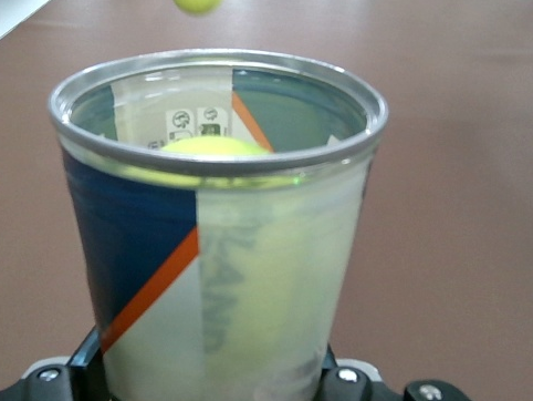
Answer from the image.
In the hand cam, gripper up or down to aim squarely at the tennis-ball can? Reply in plain English.

It's up.

